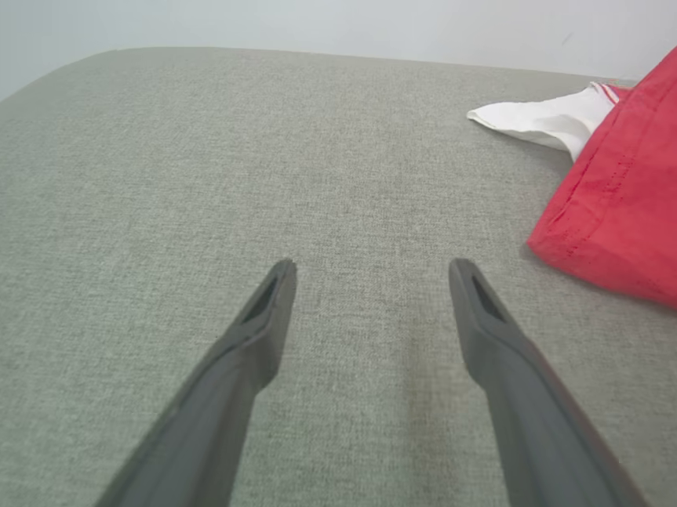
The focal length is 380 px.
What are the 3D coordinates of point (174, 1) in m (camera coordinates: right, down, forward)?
(-0.232, -0.358, 0.553)

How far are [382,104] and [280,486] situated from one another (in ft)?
0.82

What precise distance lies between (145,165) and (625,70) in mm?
656

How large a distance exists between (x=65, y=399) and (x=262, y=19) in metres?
0.57

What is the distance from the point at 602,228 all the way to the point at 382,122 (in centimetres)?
15.2

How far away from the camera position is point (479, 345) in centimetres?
8.2

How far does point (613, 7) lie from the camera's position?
0.48 meters

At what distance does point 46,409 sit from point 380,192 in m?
0.17

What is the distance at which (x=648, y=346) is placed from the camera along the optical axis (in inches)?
5.76

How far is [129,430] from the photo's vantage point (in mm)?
135

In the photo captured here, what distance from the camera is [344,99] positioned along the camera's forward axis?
28.7 centimetres

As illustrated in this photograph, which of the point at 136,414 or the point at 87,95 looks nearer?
the point at 136,414

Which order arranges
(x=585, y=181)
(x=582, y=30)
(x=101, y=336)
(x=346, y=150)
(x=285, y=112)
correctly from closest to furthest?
(x=101, y=336) → (x=585, y=181) → (x=346, y=150) → (x=285, y=112) → (x=582, y=30)

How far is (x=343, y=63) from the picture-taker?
13.91 inches

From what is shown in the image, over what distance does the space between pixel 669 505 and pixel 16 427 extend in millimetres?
228

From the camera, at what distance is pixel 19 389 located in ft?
0.47

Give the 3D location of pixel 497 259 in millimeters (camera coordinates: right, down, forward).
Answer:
(76, 3, 176)

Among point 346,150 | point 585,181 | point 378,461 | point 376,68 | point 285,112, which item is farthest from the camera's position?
point 376,68

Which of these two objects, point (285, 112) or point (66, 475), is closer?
point (66, 475)

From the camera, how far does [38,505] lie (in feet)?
0.40

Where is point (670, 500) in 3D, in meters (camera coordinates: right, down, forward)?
(0.113, 0.085, 0.115)

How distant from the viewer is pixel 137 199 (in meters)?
0.21
